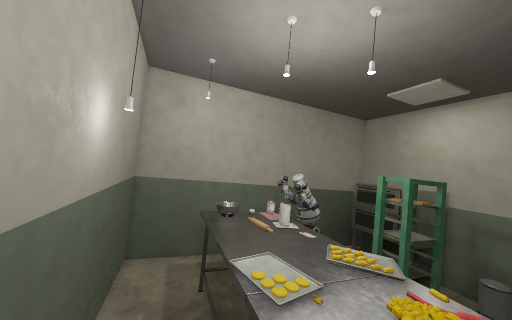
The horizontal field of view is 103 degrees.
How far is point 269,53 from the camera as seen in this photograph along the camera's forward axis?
2178mm

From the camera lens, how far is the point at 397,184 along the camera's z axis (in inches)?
140.29

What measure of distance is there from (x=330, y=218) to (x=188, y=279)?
2742 millimetres

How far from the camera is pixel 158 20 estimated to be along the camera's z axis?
1.837m

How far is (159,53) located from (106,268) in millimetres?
2317

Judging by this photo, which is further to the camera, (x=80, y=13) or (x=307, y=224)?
(x=307, y=224)

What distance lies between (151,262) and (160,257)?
16.1cm

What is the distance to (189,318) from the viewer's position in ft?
5.874

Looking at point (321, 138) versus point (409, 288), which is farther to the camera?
point (321, 138)

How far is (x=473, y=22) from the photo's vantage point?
4.929 feet

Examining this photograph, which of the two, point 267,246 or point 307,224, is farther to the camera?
point 307,224

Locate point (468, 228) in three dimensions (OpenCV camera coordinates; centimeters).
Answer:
(277.5, 89.5, 266.7)

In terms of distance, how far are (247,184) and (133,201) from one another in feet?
5.283

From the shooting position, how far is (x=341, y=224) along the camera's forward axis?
159.79 inches

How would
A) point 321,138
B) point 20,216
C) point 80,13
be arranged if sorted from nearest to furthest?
point 20,216 < point 80,13 < point 321,138

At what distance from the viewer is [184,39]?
2.084 m

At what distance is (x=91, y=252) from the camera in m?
1.393

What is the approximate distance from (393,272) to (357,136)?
3511mm

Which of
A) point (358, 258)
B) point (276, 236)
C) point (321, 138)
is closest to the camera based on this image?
point (358, 258)

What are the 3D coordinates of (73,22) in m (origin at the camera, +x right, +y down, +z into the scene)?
(-0.761, -0.573, 0.852)

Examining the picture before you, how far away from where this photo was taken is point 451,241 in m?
2.810

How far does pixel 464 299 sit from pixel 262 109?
3.706 m

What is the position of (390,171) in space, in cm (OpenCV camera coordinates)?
(243.9, 20.9, 370.3)
